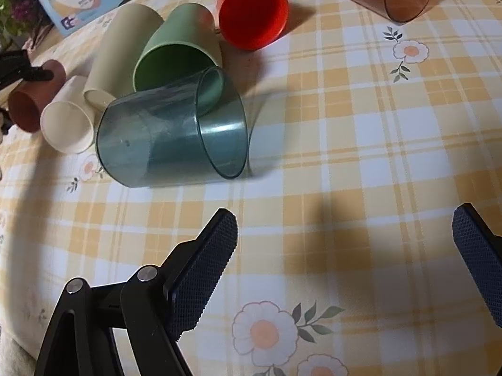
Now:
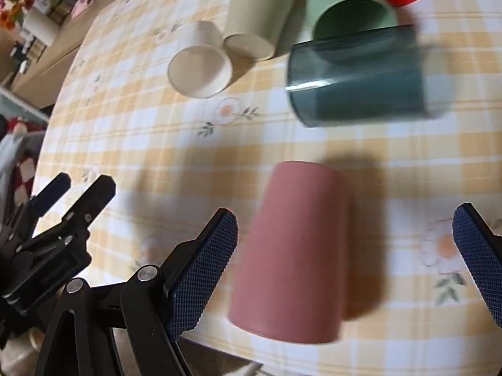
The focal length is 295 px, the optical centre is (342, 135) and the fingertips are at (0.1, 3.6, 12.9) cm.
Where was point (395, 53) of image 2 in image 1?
[186, 104]
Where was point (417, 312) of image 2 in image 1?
out of view
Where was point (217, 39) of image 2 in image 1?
[81, 95]
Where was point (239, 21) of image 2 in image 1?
[95, 76]
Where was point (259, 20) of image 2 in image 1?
[111, 74]
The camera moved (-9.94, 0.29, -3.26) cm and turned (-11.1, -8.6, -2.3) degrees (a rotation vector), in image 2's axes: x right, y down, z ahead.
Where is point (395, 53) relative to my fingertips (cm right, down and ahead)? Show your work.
Match in image 1: (186, 104)
Lens distortion: too large to triangulate
Depth ~ 17.9 cm
Right of the camera ~ 3.4 cm
Down from the camera ~ -5.2 cm
From the fingertips = (right, down, depth) - fingertips = (3.4, -5.2, 17.9) - (0.1, 3.6, 12.9) = (3.3, -8.8, 5.0) cm
Would the fingertips close on that exact spot? no
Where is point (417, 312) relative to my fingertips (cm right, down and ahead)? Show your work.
Match in image 1: out of view, so can't triangulate
Depth ~ 17.1 cm
Right of the camera ~ 5.2 cm
Down from the camera ~ 12.2 cm
From the fingertips = (right, down, depth) - fingertips = (5.2, 12.2, 17.1) - (0.1, 3.6, 12.9) = (5.1, 8.6, 4.2) cm
Would the fingertips close on that exact spot? no
